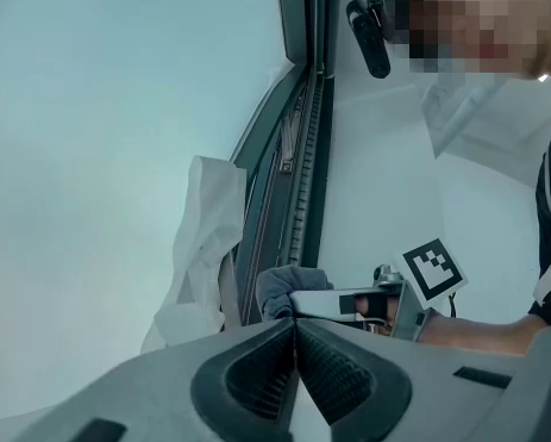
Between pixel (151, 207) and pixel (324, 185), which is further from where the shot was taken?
pixel (324, 185)

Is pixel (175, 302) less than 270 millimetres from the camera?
Yes

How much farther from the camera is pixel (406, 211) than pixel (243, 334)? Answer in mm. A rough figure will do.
214

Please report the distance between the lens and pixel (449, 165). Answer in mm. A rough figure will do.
296

